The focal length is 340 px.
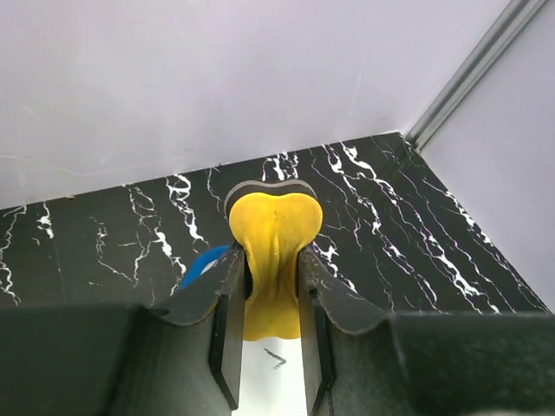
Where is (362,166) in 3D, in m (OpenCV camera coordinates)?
(0.121, -0.064, 0.490)

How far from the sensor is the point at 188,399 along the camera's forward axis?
6.1cm

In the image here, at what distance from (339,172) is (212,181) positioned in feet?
0.585

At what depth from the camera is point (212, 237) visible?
36.2cm

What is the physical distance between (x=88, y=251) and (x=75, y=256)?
0.037ft

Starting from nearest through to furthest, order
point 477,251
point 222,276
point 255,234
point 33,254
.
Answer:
1. point 222,276
2. point 255,234
3. point 33,254
4. point 477,251

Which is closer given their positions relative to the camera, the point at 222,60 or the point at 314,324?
the point at 314,324

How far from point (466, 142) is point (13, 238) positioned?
596mm

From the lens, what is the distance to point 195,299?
0.086 metres

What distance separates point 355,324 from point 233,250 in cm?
7.5

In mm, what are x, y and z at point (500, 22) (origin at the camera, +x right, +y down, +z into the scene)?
(288, -244, 434)

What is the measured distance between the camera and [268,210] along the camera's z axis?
0.413 ft

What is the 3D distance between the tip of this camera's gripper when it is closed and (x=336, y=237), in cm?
26.6

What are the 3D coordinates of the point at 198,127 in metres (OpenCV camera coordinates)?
(-0.085, -0.088, 0.355)

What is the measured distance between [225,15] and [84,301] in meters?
0.270

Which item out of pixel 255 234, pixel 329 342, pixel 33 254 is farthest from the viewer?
pixel 33 254

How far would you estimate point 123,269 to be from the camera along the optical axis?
12.51 inches

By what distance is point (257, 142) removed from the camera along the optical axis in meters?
0.419

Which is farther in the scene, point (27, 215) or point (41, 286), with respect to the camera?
point (27, 215)

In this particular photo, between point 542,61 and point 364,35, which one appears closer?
point 364,35

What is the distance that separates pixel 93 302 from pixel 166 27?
9.36 inches

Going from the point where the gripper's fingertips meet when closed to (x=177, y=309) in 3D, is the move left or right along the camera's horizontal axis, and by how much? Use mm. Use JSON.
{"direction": "left", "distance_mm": 22}

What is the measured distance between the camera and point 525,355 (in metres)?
0.032

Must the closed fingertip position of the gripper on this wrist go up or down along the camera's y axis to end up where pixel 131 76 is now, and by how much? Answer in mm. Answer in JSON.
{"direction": "up", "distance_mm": 130}

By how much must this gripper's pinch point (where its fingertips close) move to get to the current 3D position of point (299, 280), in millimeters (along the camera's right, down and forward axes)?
(10, 7, -22)

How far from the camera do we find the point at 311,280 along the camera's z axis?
104mm

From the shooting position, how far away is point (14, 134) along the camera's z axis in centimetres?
26.9
